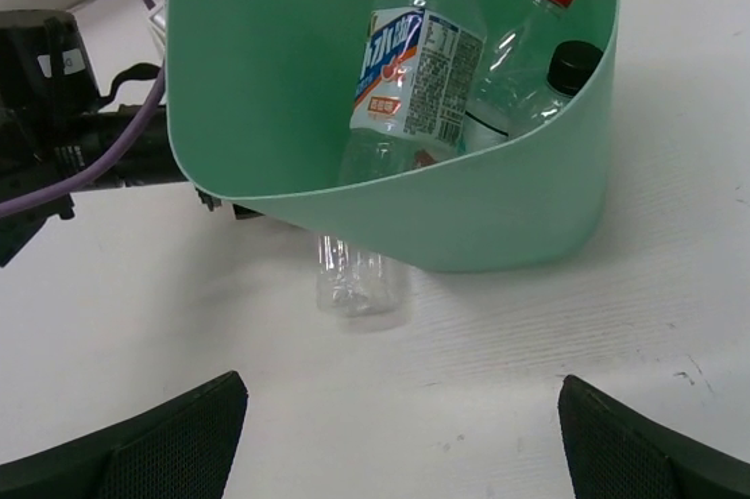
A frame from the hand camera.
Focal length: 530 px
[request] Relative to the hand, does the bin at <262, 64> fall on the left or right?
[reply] It's left for the bin at <262, 64>.
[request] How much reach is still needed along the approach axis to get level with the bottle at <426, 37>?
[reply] 24.2 cm along the approach axis.
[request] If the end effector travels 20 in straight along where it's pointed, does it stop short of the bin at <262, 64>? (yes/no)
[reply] no
